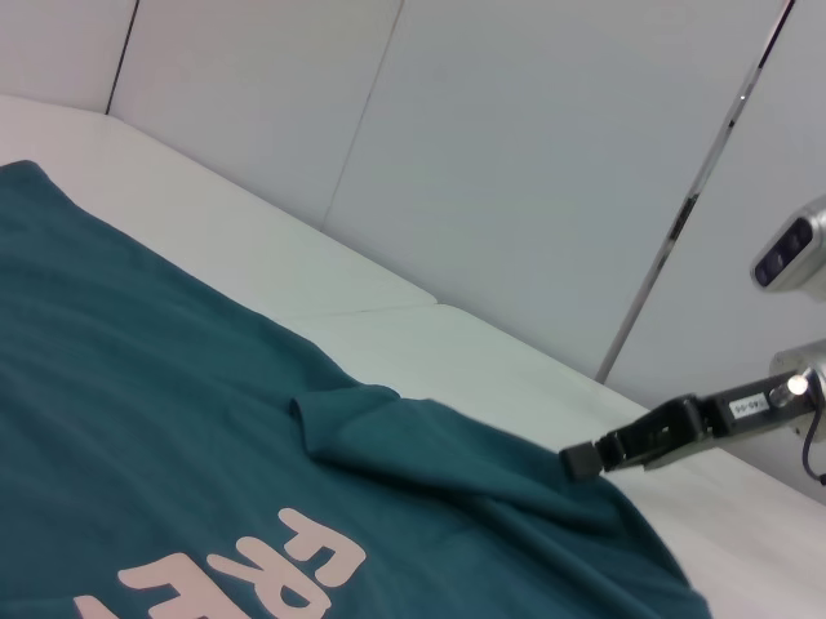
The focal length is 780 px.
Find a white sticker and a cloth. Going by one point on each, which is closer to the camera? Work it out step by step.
White sticker: at (744, 406), depth ~ 44.4 cm
Cloth: at (199, 470), depth ~ 37.4 cm
Comparison: 37.4 < 44.4
Answer: cloth
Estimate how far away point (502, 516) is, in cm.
42.2
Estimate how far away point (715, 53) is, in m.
0.751
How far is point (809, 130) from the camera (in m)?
0.725
